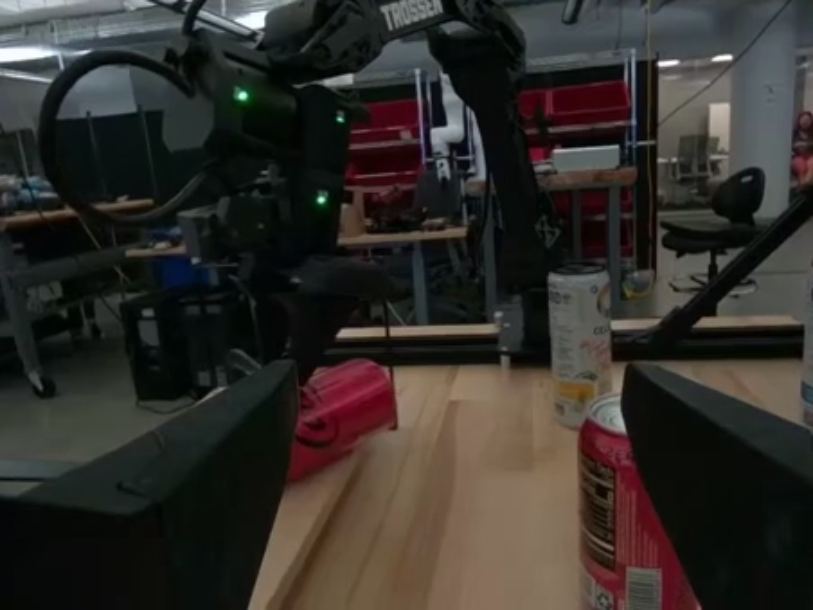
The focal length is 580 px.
| alignment offset from the tool axis to the red can at (635, 580) (metres) | 0.10 right, 0.19 down |
| the red can at (635, 580) forward offset from the fingertips along the gripper's pointing direction (metres) | 0.14 |
